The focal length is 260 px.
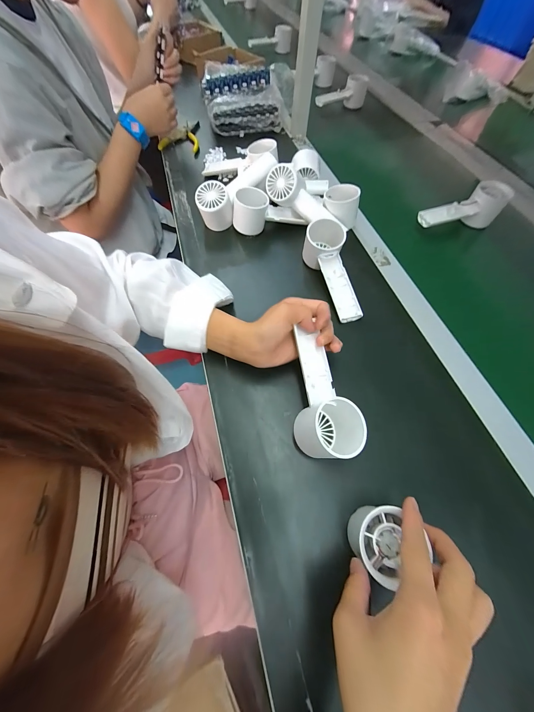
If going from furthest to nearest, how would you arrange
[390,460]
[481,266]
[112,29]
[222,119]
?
[112,29] > [222,119] > [481,266] > [390,460]

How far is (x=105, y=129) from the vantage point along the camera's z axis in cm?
53.1

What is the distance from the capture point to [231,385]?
1.112 ft

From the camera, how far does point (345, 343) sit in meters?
0.366

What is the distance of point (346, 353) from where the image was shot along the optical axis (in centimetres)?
36.0

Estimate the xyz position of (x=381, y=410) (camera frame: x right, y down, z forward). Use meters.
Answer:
(0.146, 0.069, 0.332)

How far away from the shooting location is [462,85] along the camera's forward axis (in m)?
0.742

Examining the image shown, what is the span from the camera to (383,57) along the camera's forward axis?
40.00 inches

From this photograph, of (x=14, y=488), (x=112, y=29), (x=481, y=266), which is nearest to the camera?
(x=14, y=488)

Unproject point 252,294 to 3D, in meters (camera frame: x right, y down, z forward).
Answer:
(-0.026, -0.110, 0.463)

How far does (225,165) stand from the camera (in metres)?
0.547

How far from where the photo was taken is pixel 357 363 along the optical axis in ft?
1.171

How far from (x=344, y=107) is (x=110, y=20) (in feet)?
2.251

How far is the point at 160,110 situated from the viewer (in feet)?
1.799

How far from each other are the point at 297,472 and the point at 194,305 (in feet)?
0.765

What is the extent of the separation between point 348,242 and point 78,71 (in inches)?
25.54

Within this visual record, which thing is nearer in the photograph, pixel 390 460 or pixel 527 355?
pixel 390 460

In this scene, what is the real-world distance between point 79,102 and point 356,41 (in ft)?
4.094

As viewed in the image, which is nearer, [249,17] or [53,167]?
[53,167]

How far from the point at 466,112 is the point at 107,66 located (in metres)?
1.116

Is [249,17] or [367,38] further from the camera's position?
[249,17]

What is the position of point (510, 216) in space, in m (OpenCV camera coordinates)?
(0.450, -0.258, 0.483)

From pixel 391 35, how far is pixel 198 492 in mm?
1708
